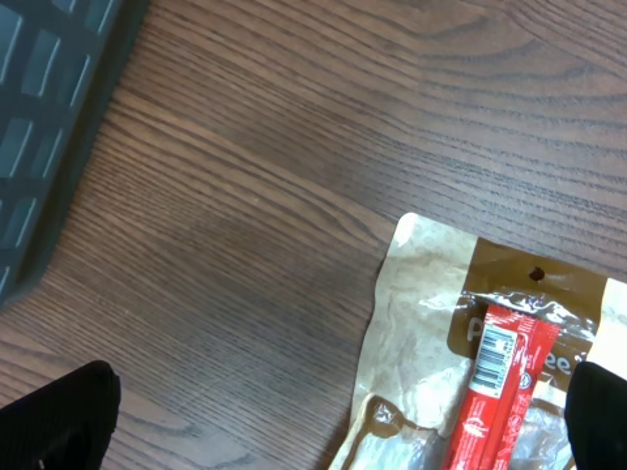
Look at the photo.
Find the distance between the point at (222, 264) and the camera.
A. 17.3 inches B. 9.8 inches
B
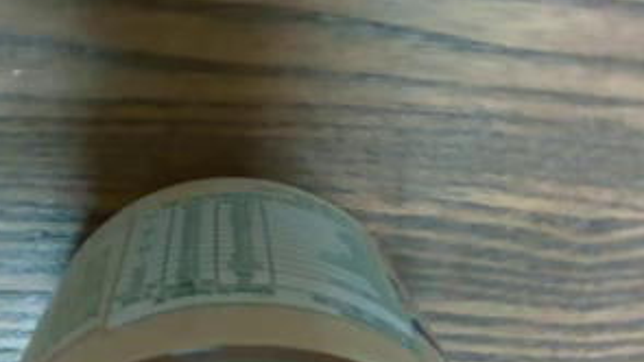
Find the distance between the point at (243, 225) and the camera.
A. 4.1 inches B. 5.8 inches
A
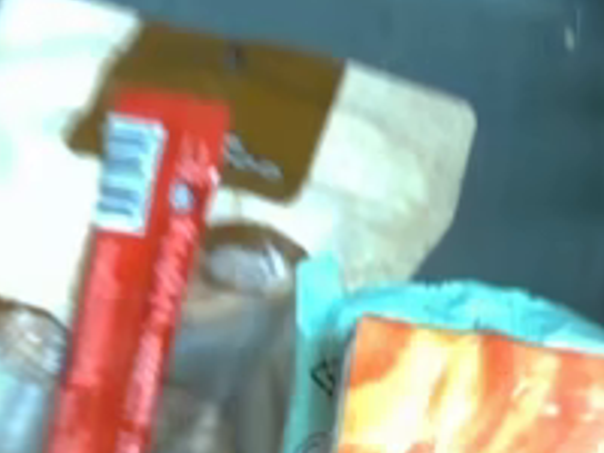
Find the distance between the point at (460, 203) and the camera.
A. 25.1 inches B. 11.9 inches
B
